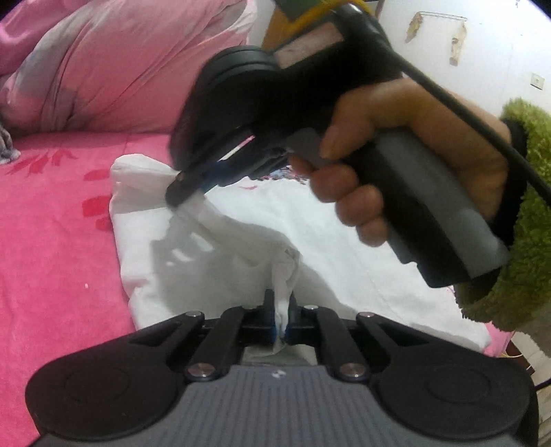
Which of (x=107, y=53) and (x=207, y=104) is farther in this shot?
(x=107, y=53)

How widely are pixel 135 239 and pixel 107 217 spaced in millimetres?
77

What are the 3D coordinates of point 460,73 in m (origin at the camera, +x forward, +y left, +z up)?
(1.066, -1.169, 1.029)

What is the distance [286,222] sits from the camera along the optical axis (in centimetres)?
26.6

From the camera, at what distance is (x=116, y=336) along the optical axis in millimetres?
125

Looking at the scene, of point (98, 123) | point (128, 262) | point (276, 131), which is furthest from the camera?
point (98, 123)

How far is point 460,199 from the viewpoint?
0.297 feet

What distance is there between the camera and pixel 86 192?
0.239m

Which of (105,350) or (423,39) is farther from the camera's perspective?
(423,39)

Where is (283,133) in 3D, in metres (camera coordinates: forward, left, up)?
(0.130, -0.004, 0.054)

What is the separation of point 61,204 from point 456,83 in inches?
74.27

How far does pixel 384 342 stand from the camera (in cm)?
7.0

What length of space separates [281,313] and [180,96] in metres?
0.488

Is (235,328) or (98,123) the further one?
(98,123)

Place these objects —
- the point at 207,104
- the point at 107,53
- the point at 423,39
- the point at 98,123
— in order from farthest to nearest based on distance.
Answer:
the point at 423,39 → the point at 98,123 → the point at 107,53 → the point at 207,104

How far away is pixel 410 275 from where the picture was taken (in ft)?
0.789

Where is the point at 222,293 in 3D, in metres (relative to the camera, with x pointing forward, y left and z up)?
(0.161, 0.035, -0.038)

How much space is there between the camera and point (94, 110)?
351 mm

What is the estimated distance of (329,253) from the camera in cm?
24.0

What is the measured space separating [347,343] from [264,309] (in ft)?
0.141

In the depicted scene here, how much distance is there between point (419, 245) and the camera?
3.92 inches

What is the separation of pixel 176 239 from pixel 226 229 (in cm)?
3.9

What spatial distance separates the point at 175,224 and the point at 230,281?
67 millimetres
